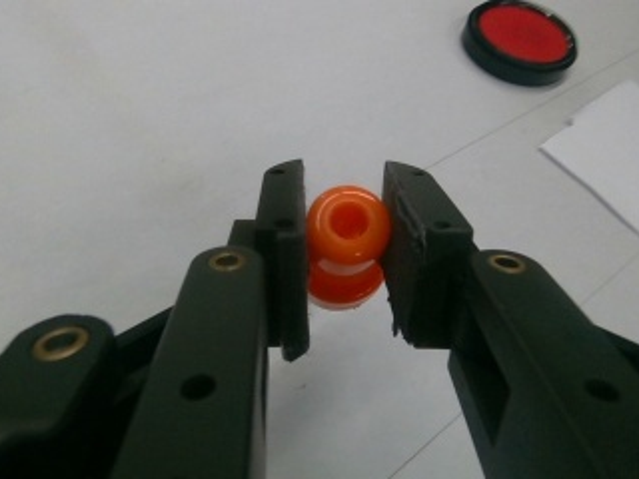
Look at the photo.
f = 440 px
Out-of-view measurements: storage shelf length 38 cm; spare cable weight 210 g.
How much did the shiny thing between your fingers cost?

I can't tell its price from a photo.

Tell me the distance from the viewpoint to the red disc at pixel x=520, y=36.

It's about 10.3in away.

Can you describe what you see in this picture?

My two dark gripper fingers are closed around a shiny, rounded orange object above a whitish surface, with a black-rimmed red disc and a piece of white material off to the right.

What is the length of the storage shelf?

The storage shelf is 38 cm long.

Based on this photo, what's the distance between the orange bead at pixel x=346, y=226 and the red disc at pixel x=520, y=36?

They're about 8.9in apart.

